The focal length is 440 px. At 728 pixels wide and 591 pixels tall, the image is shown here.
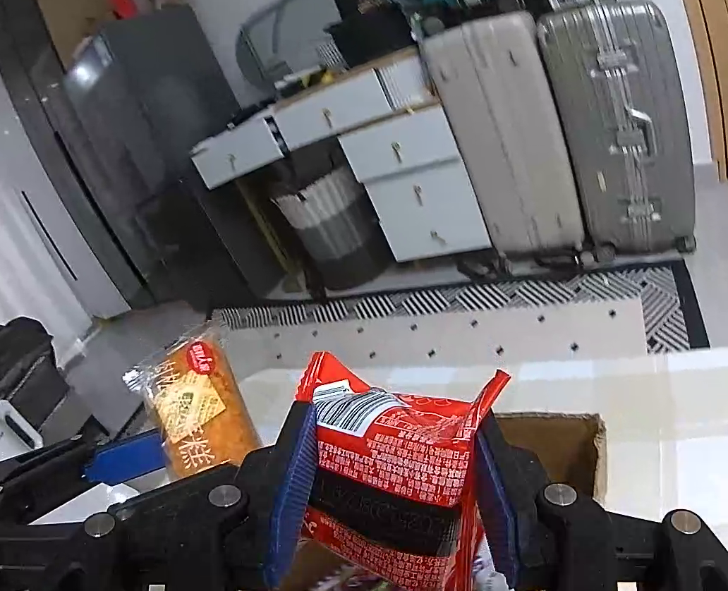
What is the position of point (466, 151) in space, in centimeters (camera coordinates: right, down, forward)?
(32.1, -45.8, 129.7)

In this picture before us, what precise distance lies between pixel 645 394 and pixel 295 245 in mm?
1829

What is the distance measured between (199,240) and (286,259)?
468 millimetres

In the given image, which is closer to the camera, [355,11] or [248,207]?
[355,11]

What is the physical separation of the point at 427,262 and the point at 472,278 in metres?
0.272

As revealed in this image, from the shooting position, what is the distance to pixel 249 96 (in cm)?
203.0

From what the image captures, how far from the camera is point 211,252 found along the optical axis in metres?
2.097

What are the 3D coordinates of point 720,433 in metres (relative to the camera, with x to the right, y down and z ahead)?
(0.303, 0.117, 0.262)

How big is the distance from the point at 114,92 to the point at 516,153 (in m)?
1.809

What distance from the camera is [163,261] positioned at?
7.749ft

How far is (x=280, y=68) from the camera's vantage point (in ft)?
5.992

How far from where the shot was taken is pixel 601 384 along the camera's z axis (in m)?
0.371

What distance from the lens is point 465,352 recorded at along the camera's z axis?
4.151ft

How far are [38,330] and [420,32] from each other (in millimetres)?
2030

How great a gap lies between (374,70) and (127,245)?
6.547 ft

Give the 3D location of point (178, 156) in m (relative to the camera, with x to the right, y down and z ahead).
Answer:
(-0.869, -0.651, 1.820)

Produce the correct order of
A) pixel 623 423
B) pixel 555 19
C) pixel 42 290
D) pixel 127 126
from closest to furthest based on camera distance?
pixel 623 423 → pixel 555 19 → pixel 127 126 → pixel 42 290

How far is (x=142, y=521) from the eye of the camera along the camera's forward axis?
0.069m

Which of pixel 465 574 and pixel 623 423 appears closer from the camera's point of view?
pixel 465 574

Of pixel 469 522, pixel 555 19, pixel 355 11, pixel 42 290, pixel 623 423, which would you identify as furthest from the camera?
pixel 42 290

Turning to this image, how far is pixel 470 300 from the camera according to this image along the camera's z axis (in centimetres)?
145.2

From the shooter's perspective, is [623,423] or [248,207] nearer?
[623,423]

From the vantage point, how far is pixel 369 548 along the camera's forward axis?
105 millimetres
